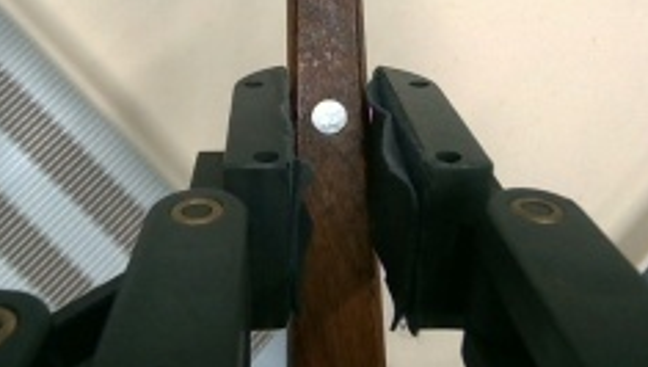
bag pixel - not in this picture
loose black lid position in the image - not in view
